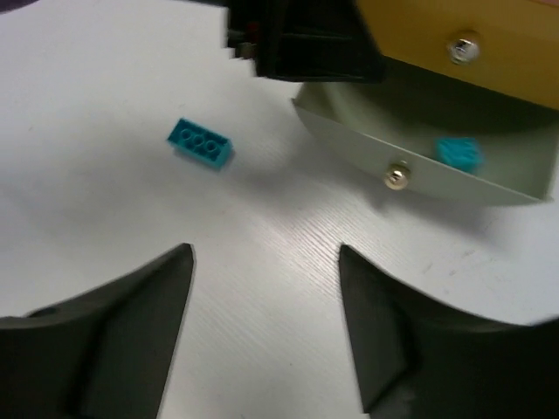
To grasp the drawer knob, what opening width is needed? Measure in mm. Number only.
20
Pick the nearer of the drawer knob and the shut yellow drawer.
shut yellow drawer
What is the true 3D distance from the drawer knob at (396,176) to the shut yellow drawer at (454,35)? Measure in mm. Number only.
113
Please tell me the depth of the cyan lego as seen from the camera. Measure in mm. Number only.
304
